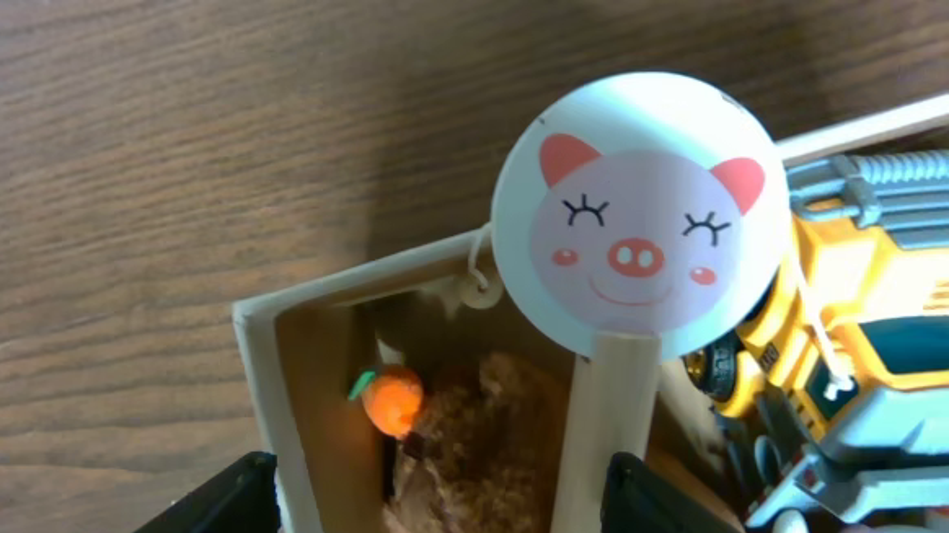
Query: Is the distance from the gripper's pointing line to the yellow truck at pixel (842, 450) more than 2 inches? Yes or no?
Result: Yes
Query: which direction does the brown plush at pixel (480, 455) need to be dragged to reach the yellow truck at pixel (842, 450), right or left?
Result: Right
